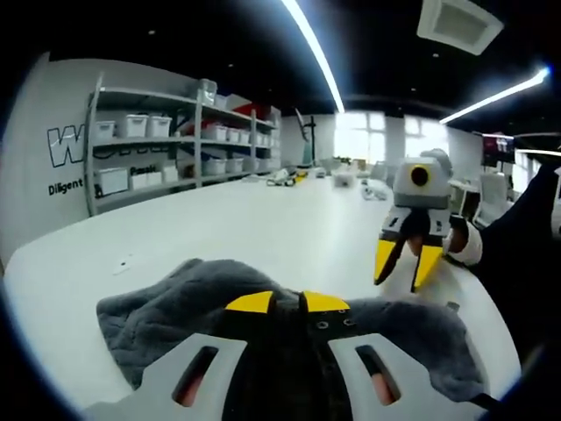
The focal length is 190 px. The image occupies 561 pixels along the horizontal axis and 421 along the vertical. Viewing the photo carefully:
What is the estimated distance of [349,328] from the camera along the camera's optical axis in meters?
0.066

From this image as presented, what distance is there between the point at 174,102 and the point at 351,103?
16.468 ft

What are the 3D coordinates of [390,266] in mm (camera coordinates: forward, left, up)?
(154, -104, -54)

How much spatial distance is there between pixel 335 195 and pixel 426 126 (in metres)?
6.383

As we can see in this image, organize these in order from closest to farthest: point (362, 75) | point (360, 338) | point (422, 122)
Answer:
point (360, 338), point (362, 75), point (422, 122)

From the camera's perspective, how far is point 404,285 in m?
0.197

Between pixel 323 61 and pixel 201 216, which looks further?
pixel 323 61

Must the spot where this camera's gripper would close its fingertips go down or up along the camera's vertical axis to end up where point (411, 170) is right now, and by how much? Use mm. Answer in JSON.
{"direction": "up", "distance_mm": 99}

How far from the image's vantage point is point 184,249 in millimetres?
306

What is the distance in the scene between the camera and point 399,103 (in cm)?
405.6

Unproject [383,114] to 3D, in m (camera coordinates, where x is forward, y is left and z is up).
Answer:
(4.862, -3.259, 3.131)

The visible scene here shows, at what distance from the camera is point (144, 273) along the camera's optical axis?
0.706 feet

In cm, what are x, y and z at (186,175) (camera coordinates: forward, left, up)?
(273.6, 160.5, 56.8)

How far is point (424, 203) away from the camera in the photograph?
181mm

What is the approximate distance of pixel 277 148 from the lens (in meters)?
4.969

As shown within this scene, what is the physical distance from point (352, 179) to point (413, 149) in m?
5.545

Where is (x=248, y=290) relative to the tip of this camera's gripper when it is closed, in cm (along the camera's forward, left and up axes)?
(2.9, 2.9, -2.1)

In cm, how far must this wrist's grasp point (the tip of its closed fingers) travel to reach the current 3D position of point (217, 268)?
8.8

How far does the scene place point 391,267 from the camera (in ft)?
0.517

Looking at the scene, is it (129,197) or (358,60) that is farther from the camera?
(358,60)

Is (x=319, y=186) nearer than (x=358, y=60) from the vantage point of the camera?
Yes

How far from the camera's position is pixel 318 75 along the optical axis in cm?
325.4

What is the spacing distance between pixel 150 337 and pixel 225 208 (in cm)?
52.5

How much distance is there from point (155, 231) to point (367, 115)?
20.979ft

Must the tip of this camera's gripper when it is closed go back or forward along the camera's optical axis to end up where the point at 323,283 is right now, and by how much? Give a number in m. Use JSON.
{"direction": "forward", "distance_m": 0.098}

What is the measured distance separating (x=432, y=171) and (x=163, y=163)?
9.164ft

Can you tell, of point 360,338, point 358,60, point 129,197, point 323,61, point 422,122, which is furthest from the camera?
point 422,122
